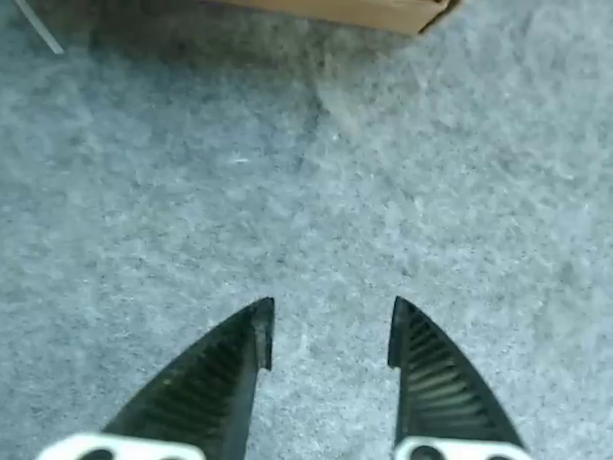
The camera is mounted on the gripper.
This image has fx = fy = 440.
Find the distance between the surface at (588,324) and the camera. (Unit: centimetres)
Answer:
18.4 centimetres
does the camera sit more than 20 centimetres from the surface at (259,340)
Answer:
no
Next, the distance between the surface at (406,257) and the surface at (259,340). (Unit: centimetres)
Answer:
8.7 centimetres
